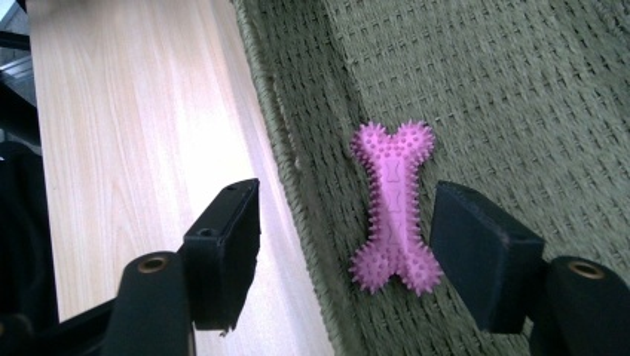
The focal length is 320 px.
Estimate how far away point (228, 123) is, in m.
0.29
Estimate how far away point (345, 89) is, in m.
0.27
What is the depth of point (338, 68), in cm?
27.4
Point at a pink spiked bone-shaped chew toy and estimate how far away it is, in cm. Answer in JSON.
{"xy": [394, 252], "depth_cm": 20.9}
